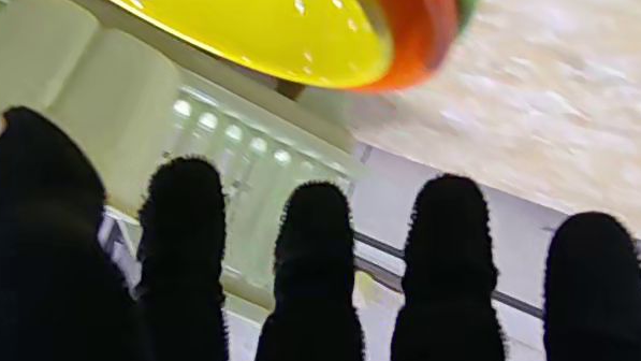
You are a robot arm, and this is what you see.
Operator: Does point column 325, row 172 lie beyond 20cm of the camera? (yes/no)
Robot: yes
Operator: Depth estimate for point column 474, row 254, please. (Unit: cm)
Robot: Maybe 11.7cm.
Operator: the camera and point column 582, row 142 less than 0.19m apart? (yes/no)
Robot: no
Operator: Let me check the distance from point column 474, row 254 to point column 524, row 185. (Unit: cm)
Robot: Around 41.7cm.
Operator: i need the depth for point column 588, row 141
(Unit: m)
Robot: 0.347m from the camera.
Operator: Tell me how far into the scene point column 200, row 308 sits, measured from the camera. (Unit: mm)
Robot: About 109mm.
